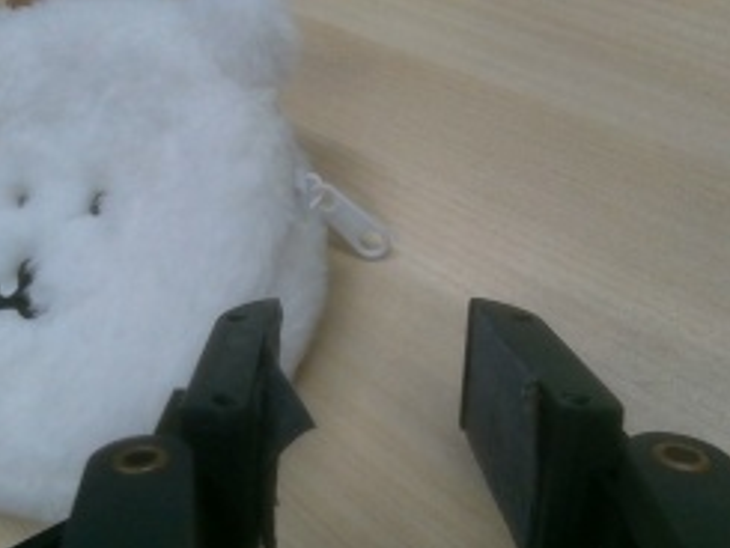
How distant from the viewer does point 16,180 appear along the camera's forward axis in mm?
167

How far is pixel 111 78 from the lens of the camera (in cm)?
15.9

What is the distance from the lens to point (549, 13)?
0.546 feet

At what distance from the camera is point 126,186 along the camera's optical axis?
0.503 feet

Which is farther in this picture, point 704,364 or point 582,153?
point 582,153

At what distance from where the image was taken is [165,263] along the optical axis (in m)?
0.14

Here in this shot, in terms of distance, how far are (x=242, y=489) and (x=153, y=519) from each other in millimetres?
16

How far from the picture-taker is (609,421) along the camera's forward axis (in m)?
0.07

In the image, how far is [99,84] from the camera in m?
0.16

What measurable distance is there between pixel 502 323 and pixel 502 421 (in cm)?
1.4

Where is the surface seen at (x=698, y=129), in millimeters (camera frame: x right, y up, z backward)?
(69, 30, -142)

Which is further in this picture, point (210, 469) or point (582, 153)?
point (582, 153)

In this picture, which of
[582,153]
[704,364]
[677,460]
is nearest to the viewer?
[677,460]

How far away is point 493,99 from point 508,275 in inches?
1.85

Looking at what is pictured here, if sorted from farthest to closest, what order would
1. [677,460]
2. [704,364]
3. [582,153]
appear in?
[582,153] → [704,364] → [677,460]

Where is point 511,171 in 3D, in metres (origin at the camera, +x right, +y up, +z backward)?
(0.033, 0.023, -0.152)

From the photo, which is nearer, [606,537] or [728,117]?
[606,537]

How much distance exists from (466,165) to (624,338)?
2.11 inches

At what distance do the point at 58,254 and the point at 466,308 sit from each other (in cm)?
9.8

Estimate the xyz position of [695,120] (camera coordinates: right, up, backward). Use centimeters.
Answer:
(6.9, 3.2, -14.3)

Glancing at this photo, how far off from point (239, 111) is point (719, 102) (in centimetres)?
10.3

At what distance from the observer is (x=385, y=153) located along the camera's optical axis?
0.540 feet

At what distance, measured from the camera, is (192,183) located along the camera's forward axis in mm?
145
